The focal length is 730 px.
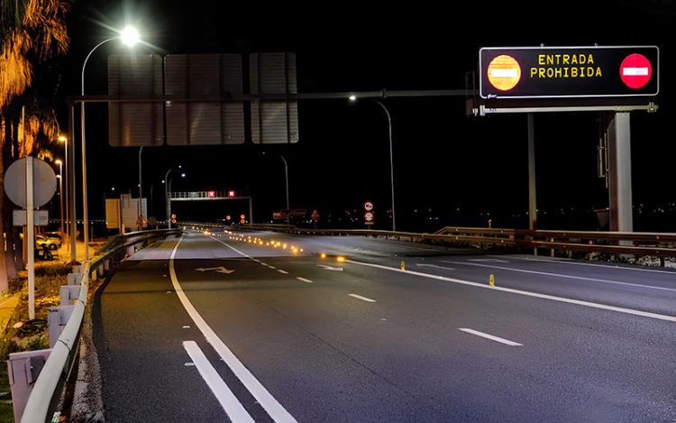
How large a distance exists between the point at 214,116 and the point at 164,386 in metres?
19.7

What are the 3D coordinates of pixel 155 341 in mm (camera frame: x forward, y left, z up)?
(10656, 2659, -1891)

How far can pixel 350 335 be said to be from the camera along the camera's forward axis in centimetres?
1073

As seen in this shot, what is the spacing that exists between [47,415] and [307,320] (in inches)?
317

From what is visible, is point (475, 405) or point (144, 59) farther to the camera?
point (144, 59)

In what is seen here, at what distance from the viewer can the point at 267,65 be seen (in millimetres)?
25344

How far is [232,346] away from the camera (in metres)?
10.0

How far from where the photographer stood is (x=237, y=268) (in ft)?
84.4

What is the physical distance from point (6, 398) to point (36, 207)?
6.75 meters

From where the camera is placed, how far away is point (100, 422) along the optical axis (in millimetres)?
6336

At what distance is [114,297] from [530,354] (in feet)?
36.4

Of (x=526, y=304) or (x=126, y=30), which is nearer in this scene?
(x=526, y=304)

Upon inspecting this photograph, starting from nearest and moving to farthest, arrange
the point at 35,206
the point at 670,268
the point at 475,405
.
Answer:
the point at 475,405 < the point at 35,206 < the point at 670,268

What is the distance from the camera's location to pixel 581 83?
94.3ft

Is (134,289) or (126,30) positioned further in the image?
(126,30)

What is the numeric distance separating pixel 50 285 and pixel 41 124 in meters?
7.15

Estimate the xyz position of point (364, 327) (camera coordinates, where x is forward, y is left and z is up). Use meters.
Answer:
(11.48, -0.42, -1.83)

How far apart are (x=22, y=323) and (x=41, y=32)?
408 inches

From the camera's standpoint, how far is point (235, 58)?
25188 mm

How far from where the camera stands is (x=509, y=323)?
1165 centimetres

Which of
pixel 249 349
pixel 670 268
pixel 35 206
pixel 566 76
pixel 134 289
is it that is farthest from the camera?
pixel 566 76

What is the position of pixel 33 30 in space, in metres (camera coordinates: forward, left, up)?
(20.41, 8.49, 5.05)

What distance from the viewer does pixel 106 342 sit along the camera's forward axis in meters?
10.7
